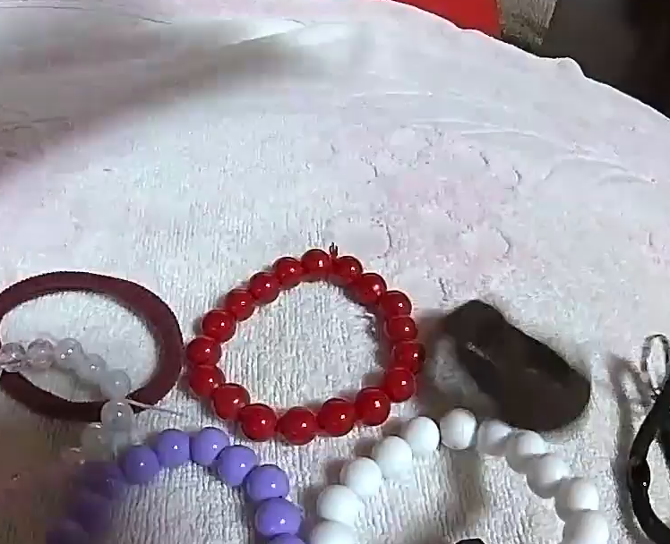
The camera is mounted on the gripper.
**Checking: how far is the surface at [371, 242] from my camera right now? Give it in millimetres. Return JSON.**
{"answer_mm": 183}

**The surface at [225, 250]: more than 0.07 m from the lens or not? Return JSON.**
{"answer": true}

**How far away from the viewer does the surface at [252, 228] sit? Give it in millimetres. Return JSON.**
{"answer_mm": 175}

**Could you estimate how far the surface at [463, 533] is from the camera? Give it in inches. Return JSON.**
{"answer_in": 4.4}

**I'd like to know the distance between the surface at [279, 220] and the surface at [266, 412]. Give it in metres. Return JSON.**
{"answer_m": 0.078}

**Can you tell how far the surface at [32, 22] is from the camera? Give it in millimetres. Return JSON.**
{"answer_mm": 335}

